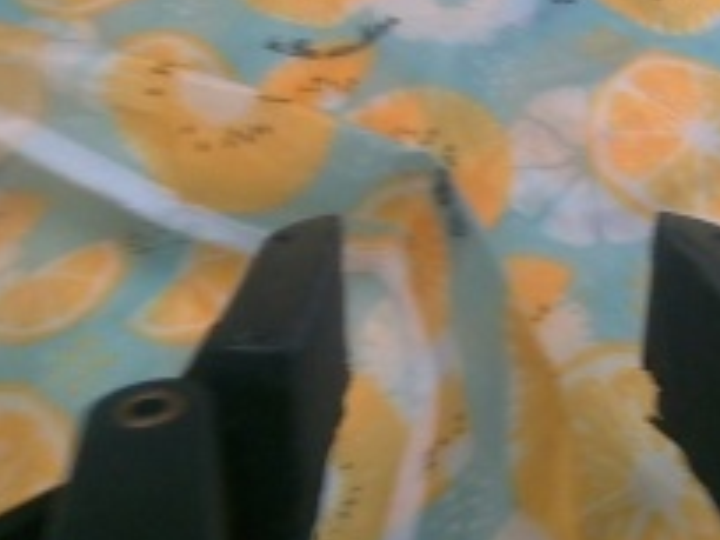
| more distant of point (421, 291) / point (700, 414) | point (421, 291) |
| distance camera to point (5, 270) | 7.0 inches |
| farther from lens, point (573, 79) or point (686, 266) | point (573, 79) |
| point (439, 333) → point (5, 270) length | 3.9 inches |
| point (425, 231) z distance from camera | 6.6 inches |
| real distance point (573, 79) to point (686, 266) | 4.2 inches |
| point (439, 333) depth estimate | 6.2 inches |
